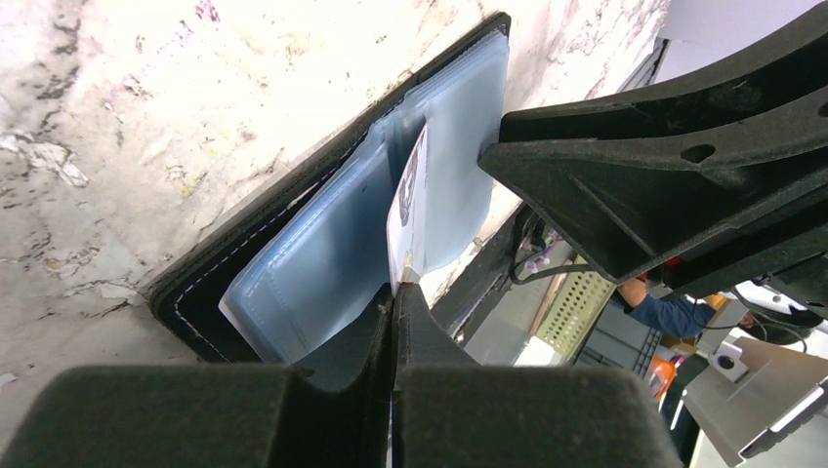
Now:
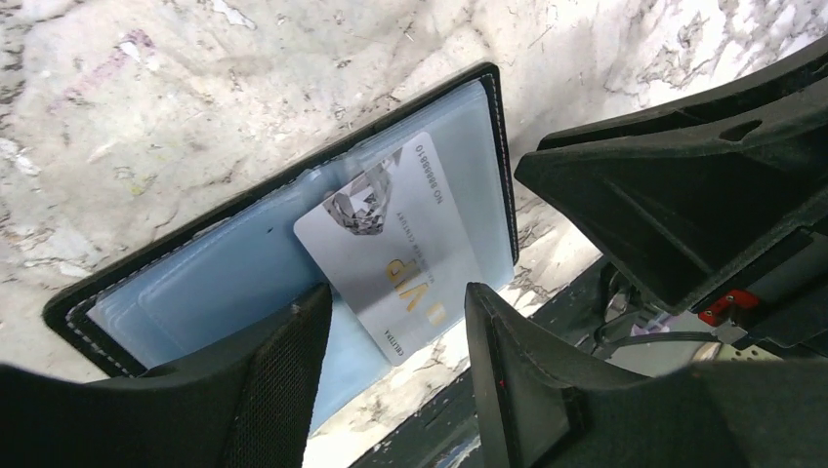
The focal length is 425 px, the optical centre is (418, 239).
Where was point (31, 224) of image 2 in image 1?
[74, 246]
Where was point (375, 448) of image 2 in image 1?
hidden
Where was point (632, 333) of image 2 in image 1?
[526, 267]
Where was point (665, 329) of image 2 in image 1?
[546, 260]
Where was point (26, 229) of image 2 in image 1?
[69, 252]
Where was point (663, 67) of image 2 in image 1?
[583, 38]
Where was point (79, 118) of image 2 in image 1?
[135, 111]
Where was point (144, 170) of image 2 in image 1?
[195, 167]
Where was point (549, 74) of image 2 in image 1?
[517, 46]
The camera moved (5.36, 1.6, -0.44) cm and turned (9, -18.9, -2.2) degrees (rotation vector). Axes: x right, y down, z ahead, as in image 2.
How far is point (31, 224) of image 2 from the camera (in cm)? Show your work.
Same point in image 1: (74, 246)
Lens distortion: small
Corrected for the turn = (74, 246) rotated by (-9, 18.9, 2.2) degrees = (259, 298)
Shift in x = 259 - 31 = 228 px
Pixels from centre = 259 - 418 = -159 px
Depth = (focal length · move right - pixels from centre · move ahead) / shift = (425 · 5.36 - (-159) · (-0.44)) / 228 = (2278 - 69.96) / 228 = 2208.04 / 228 = 9.7 cm
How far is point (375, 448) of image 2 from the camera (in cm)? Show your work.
Same point in image 1: hidden, so can't triangulate
Depth by eye ≈ 21.4 cm
